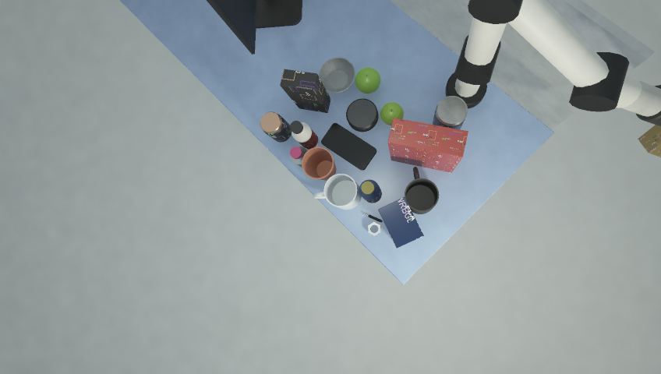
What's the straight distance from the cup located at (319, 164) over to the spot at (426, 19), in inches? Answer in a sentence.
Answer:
Measured point to point, the cup located at (319, 164) and the spot at (426, 19) are 26.2 inches apart.
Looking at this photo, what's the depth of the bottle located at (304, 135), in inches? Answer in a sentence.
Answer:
In this image, the depth of the bottle located at (304, 135) is roughly 39.1 inches.
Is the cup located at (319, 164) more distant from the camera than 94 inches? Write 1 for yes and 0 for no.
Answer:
0
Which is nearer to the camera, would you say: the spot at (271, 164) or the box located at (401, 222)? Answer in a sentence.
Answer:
Looking at the spot at (271, 164) and the box located at (401, 222), what sits nearer the lens is the box located at (401, 222).
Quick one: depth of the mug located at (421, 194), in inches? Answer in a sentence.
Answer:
The mug located at (421, 194) sits 40.9 inches from the camera.
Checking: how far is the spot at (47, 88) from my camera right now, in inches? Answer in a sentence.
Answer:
The z-distance from the camera to the spot at (47, 88) is 93.2 inches.
